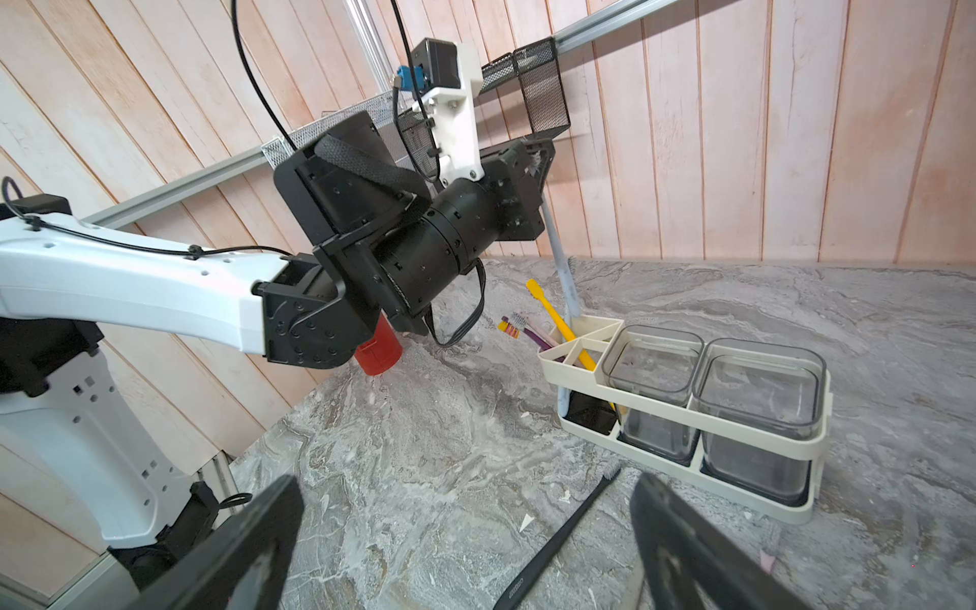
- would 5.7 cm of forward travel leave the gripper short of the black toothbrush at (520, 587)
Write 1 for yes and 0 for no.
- 1
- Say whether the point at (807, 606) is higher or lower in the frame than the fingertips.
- lower
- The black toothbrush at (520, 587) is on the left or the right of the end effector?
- right
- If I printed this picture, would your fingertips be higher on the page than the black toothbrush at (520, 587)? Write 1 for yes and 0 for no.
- 1
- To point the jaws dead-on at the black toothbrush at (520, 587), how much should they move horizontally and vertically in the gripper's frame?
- right 4.7 cm, down 27.8 cm
